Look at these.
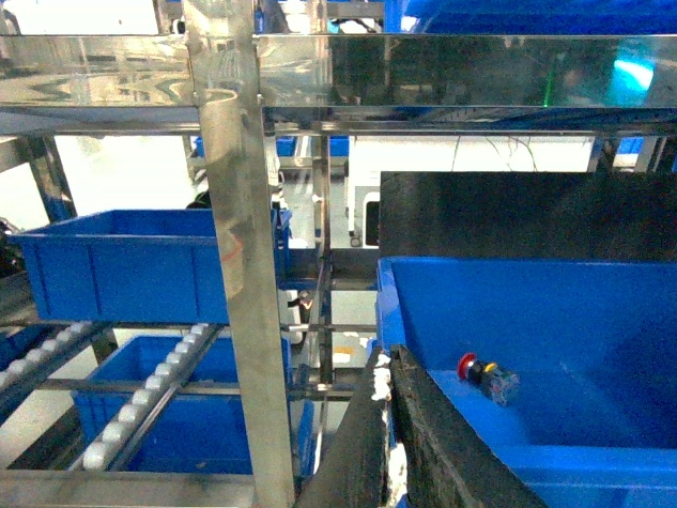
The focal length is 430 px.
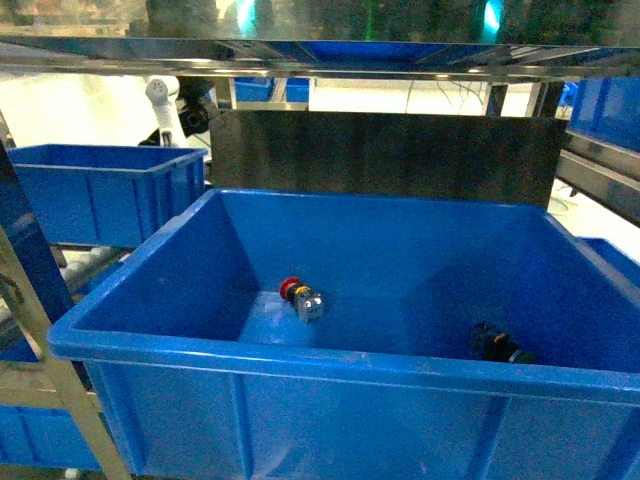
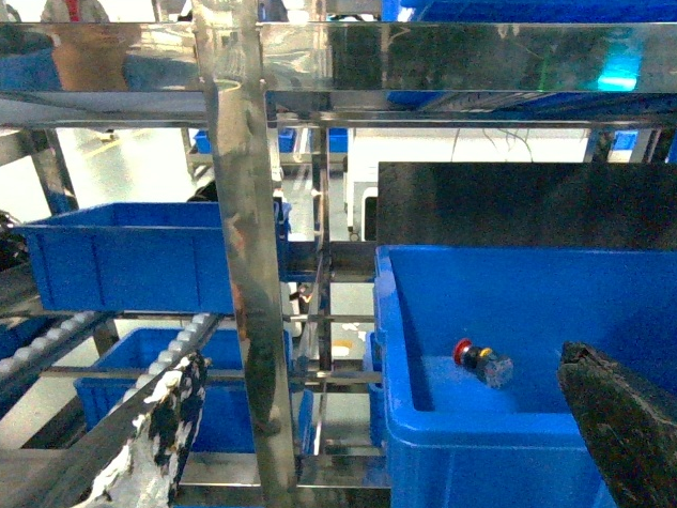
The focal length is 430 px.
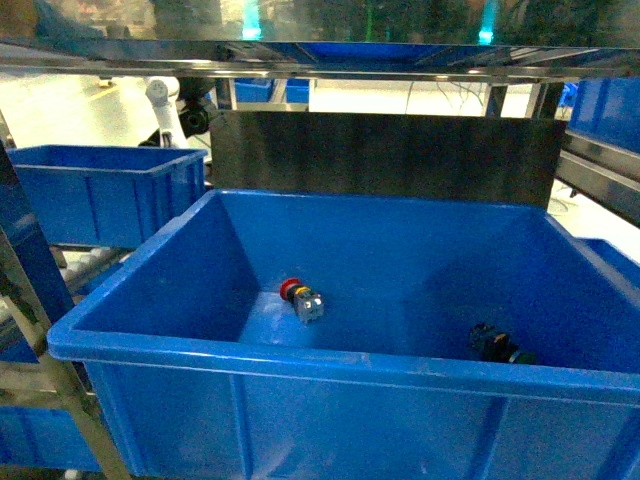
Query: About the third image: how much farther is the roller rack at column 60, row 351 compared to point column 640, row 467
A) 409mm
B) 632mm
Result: B
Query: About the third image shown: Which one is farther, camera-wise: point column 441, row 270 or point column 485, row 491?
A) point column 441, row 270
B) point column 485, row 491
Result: A
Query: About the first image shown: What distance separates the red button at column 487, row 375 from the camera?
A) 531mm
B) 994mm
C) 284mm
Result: A
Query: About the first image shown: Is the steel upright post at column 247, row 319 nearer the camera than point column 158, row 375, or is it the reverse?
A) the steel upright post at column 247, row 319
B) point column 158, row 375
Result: A
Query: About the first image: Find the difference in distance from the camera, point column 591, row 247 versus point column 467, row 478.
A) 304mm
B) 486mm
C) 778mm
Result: B
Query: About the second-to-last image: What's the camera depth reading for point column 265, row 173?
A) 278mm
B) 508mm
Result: A
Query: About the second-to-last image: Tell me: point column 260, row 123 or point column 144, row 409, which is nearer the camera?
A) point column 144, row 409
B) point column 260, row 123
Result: A
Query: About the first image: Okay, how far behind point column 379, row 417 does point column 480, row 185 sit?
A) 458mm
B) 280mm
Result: A
